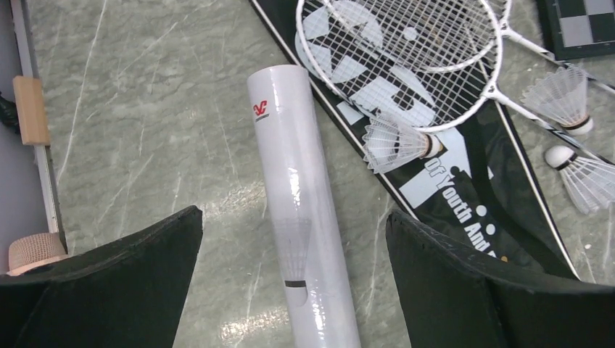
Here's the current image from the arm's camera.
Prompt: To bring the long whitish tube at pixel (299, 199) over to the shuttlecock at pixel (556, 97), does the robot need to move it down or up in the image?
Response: Up

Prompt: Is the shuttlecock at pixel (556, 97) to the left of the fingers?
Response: No

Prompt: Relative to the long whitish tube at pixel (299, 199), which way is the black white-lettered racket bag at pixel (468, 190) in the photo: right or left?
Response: Right

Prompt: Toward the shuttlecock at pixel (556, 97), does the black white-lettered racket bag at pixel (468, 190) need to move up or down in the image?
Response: Up

